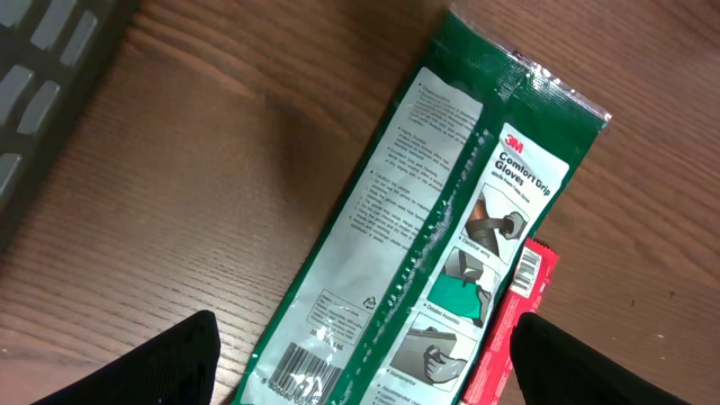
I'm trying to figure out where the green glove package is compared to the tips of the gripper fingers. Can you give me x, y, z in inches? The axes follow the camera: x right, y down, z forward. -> (3.4, -3.3, 5.9)
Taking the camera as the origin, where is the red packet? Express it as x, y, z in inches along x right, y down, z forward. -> (4.9, 1.6, 10.3)
